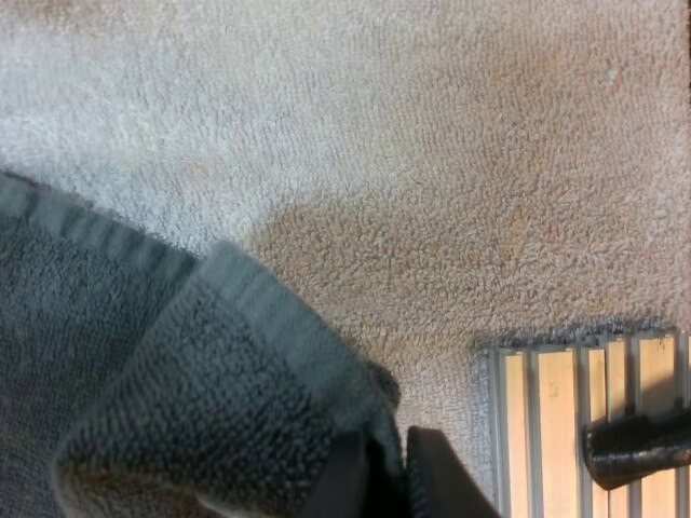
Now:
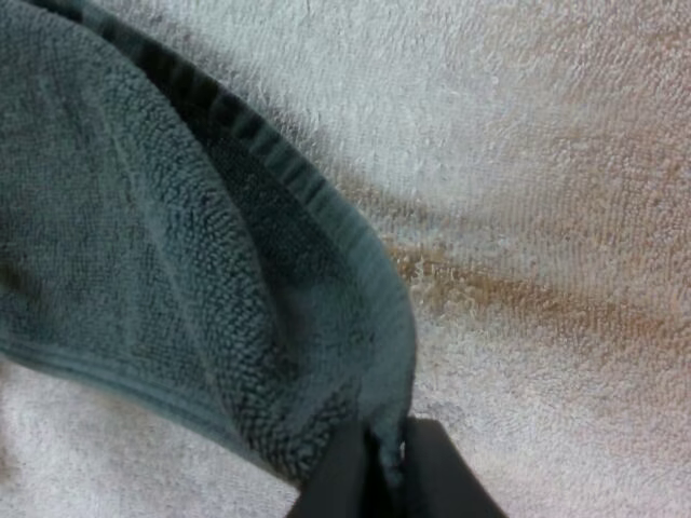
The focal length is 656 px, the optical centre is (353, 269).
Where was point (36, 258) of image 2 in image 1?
out of view
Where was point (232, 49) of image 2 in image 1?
out of view
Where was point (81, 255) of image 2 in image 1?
out of view
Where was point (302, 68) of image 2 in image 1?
out of view
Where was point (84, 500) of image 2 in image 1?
out of view
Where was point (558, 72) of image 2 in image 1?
out of view
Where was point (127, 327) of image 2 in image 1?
out of view
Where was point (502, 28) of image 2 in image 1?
out of view
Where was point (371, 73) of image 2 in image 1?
out of view
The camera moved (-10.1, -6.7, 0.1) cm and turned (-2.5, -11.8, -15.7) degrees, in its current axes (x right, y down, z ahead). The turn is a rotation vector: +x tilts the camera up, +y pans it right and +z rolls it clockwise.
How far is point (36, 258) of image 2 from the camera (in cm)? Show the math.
Match in image 1: out of view, so can't triangulate
Depth ~ 19.3 cm
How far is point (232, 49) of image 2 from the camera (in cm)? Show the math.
Match in image 1: out of view, so can't triangulate
Depth ~ 24.8 cm
